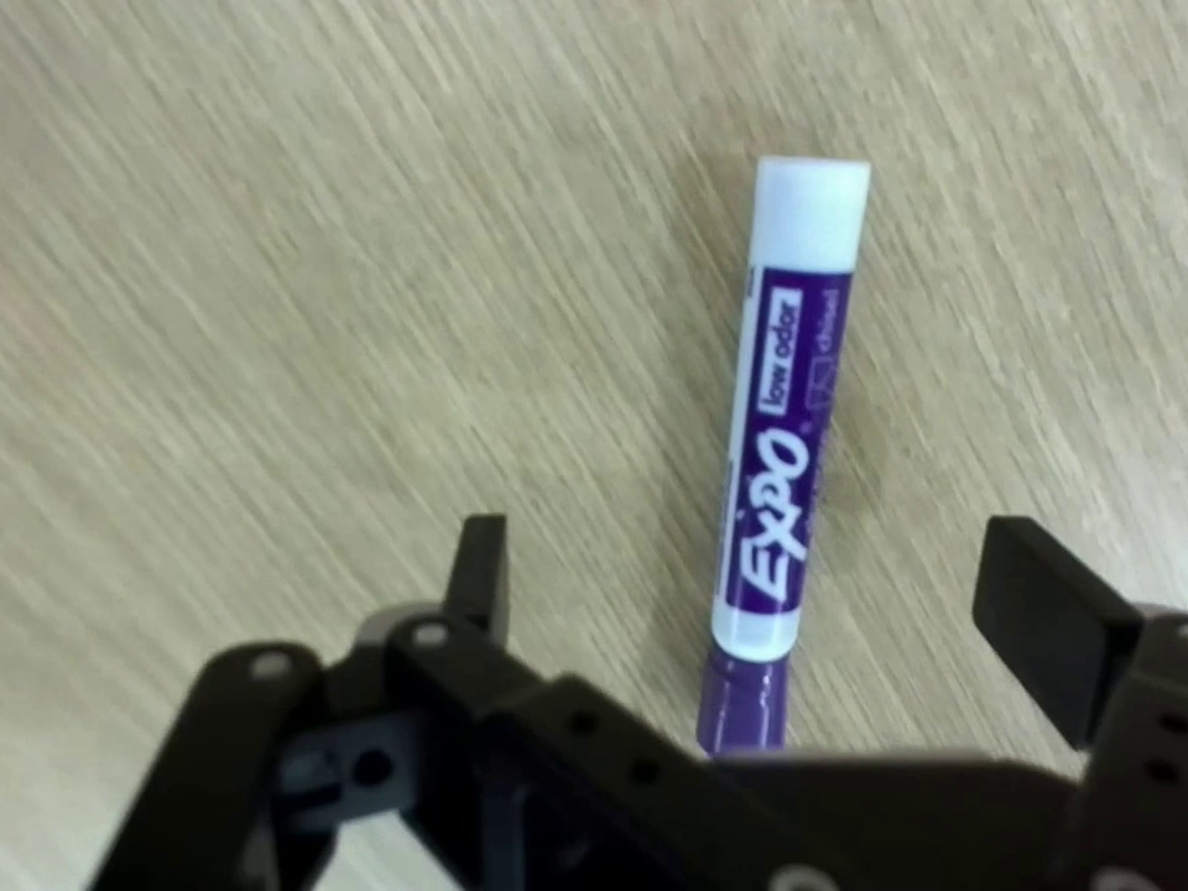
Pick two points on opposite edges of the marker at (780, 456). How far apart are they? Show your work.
True size: about 1.7 cm
Endpoints: (728, 451), (821, 461)
Size in pixels = sqrt((821 - 728)^2 + (461 - 451)^2) = 94 px
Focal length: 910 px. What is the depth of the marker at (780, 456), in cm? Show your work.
Depth = focal length * true size / size in pixels = 910 * 1.7 / 94 = 16.5 cm
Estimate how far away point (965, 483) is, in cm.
18.9
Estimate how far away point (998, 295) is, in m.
0.177
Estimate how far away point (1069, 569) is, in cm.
13.6
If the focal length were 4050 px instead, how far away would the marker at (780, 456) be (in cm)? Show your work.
Depth = focal length * true size / size in pixels = 4050 * 1.7 / 94 = 73.2 cm
